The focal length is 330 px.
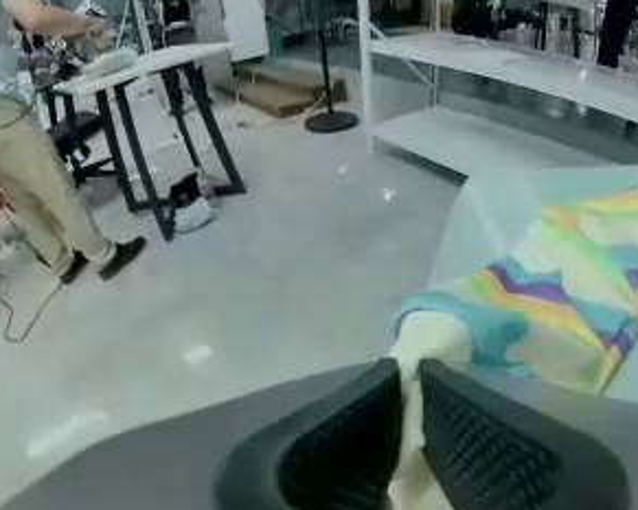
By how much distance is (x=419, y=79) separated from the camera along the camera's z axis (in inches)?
79.82

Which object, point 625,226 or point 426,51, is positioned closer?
point 625,226

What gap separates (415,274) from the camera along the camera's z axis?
3.858ft

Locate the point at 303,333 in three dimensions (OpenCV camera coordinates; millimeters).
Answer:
(-53, 256, 1094)

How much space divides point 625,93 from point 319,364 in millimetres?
1353

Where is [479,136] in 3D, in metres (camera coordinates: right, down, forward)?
(0.833, -0.624, 1.524)

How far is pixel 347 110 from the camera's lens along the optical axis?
100.58 inches

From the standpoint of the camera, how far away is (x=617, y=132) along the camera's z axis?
4.067 ft

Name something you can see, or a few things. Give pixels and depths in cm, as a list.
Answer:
- desk [150, 64]: 119.6 cm

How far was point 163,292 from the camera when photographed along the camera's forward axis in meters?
1.343

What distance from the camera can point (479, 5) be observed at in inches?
74.53

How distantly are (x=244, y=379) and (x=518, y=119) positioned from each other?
6.002ft

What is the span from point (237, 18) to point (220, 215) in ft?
10.418

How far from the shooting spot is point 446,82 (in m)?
1.932

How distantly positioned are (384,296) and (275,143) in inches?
59.79

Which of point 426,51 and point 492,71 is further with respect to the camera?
point 426,51

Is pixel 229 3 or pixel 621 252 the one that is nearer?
pixel 621 252

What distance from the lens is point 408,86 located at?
2.080 meters
